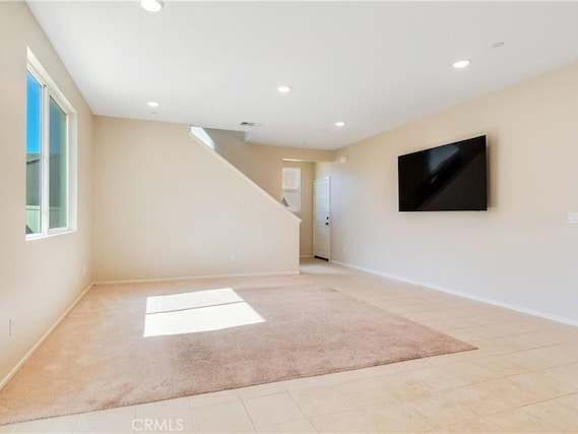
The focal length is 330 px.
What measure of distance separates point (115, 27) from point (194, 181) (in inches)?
119

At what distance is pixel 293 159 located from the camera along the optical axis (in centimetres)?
747

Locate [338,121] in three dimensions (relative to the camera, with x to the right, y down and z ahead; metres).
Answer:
(0.80, -1.55, 5.40)

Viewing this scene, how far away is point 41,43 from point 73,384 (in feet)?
8.74

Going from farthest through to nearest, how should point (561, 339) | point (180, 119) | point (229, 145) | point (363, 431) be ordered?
1. point (229, 145)
2. point (180, 119)
3. point (561, 339)
4. point (363, 431)

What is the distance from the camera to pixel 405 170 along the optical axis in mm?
5451

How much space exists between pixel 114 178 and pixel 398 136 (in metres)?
4.74

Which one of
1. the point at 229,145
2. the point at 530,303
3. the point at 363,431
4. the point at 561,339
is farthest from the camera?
the point at 229,145

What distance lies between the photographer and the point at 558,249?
11.7 feet

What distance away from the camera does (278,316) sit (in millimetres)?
3524

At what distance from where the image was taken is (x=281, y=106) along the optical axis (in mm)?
4644

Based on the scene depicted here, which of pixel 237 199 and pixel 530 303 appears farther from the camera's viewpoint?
pixel 237 199

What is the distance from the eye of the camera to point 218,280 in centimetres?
544

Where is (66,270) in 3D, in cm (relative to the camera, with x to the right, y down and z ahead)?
(-242, 58, 348)

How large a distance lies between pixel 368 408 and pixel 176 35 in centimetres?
311

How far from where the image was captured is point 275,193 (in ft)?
24.9

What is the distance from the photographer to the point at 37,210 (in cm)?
281

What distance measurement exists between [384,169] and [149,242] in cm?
427

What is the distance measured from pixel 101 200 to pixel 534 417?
18.0ft

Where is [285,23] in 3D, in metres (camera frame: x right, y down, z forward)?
(-0.03, -1.54, 2.63)

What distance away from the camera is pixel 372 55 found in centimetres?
317

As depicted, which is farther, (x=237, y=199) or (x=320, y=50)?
(x=237, y=199)

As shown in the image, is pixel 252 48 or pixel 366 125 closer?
pixel 252 48
